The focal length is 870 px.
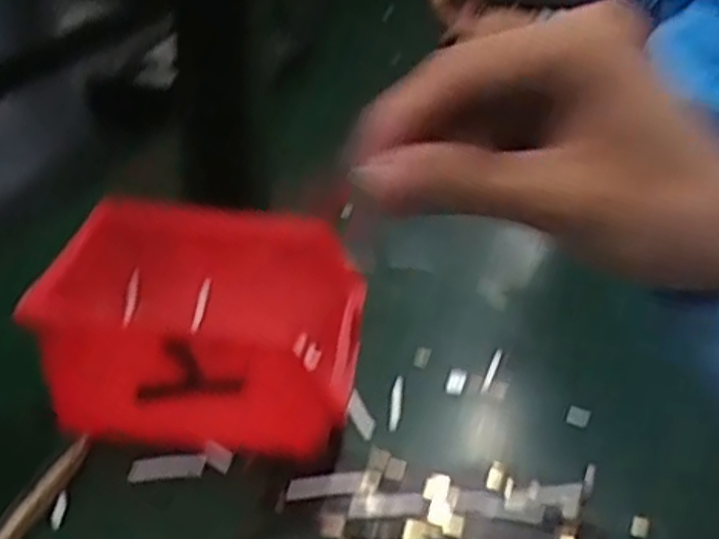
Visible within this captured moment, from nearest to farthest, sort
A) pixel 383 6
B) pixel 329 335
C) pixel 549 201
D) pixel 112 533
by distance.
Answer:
pixel 549 201
pixel 112 533
pixel 329 335
pixel 383 6

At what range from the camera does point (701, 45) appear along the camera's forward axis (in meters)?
0.65

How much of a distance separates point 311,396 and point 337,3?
0.78 meters

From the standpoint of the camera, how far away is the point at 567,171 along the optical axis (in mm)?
228

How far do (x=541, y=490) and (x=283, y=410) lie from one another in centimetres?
12.1

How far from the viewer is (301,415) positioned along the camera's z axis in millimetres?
375

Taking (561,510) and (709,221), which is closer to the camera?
(709,221)

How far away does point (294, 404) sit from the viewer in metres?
0.37

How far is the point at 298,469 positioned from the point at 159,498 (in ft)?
0.20

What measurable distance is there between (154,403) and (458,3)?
68.7 cm

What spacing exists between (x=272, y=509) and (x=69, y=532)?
8.3 cm

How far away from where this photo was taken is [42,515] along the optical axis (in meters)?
0.36

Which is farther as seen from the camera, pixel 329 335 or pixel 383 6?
pixel 383 6

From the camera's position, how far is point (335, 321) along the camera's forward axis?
1.469 feet

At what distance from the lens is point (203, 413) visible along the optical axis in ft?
1.27

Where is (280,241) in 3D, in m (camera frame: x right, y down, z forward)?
(-0.040, -0.014, 0.439)

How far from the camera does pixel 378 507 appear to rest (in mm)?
375

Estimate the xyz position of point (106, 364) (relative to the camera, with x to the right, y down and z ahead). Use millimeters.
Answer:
(-110, 41, 381)

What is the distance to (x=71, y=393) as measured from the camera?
38.8cm

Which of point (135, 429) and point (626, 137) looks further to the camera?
point (135, 429)

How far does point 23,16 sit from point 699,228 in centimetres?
168.4

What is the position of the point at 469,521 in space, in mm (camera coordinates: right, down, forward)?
(47, 108, 375)

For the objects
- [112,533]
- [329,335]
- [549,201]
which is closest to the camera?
[549,201]
